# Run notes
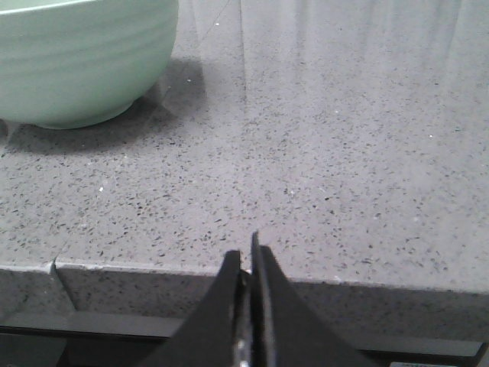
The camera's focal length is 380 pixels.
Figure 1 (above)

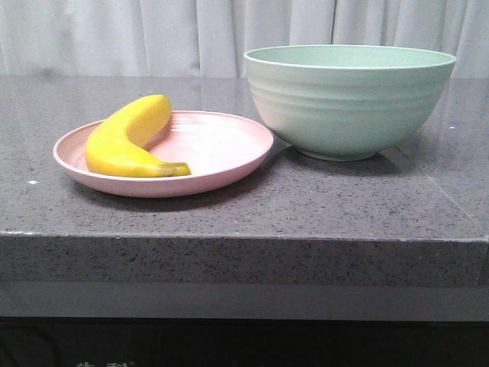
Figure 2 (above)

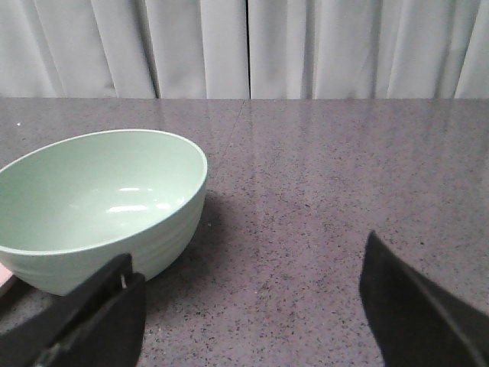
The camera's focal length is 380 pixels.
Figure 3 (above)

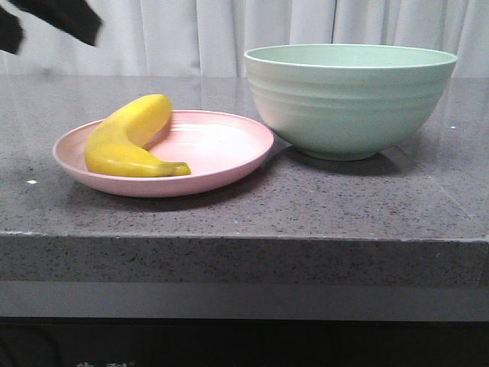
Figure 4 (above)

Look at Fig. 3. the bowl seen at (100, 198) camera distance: 42.8 centimeters
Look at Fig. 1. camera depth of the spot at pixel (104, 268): 18.1 centimeters
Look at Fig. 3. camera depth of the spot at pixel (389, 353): 9.6 centimeters
